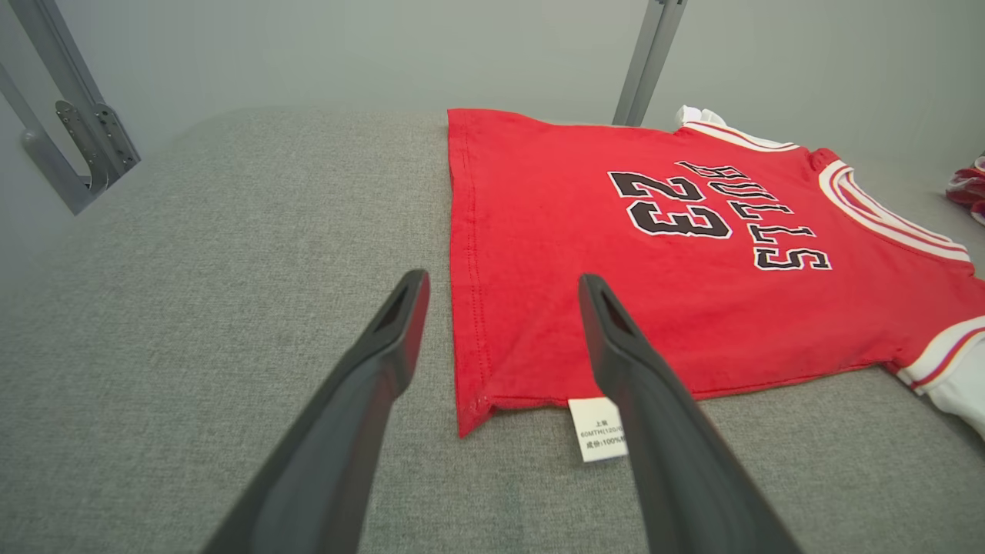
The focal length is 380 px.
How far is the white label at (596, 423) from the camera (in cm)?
16.2
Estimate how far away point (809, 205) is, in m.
0.33
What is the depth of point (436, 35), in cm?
59.6
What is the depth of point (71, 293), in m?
0.21
